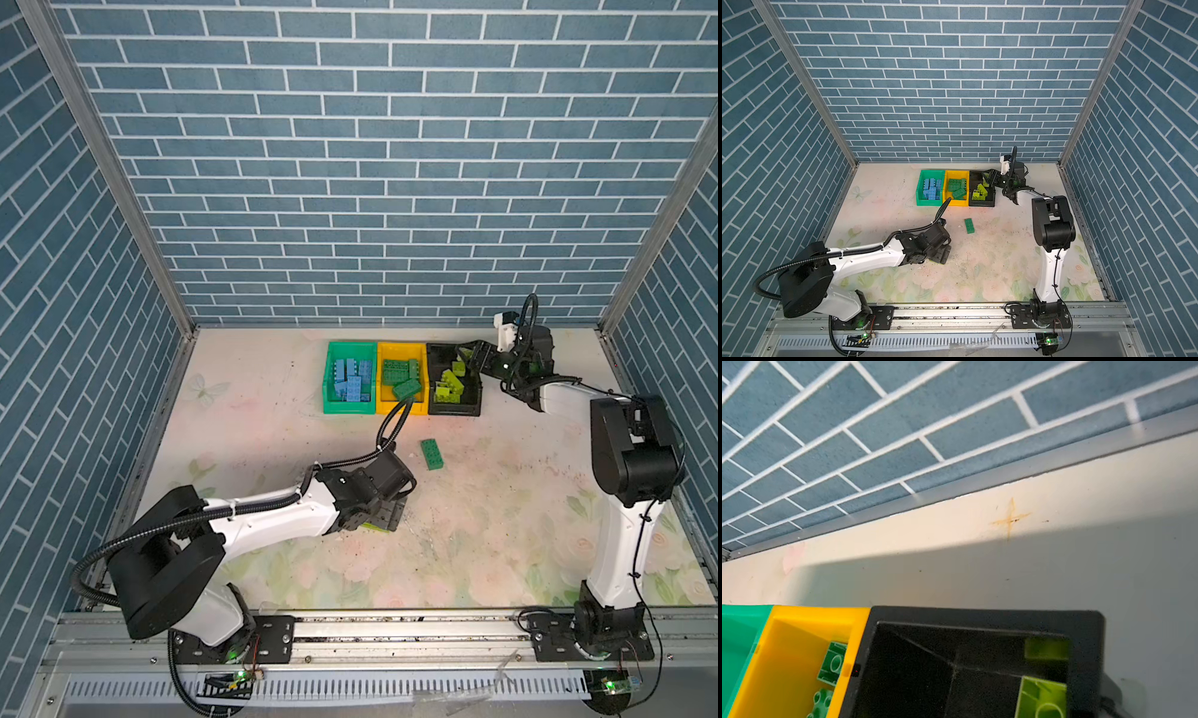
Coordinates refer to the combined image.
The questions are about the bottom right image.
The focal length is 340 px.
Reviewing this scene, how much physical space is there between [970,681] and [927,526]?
14.7 centimetres

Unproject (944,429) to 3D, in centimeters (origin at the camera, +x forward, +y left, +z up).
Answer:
(30.8, 1.5, 8.9)

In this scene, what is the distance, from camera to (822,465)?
0.378m

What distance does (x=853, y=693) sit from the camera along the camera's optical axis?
165 mm

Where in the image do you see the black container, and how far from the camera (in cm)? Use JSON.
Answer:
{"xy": [985, 617], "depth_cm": 14.8}

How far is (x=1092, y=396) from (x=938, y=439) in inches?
4.90

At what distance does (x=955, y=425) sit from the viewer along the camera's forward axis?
11.95 inches

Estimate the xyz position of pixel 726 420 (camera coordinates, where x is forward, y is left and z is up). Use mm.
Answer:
(338, 247, 117)

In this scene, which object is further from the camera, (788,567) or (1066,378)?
(788,567)

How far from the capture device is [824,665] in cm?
27.2

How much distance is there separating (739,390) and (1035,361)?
259mm

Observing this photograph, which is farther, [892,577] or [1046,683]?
[892,577]

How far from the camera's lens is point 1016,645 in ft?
0.510

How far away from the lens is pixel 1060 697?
168mm

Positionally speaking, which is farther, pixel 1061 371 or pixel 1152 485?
pixel 1061 371

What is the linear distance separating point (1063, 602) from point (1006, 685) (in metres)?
0.059

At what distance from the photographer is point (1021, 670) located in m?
0.197

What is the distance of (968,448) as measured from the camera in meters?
0.323
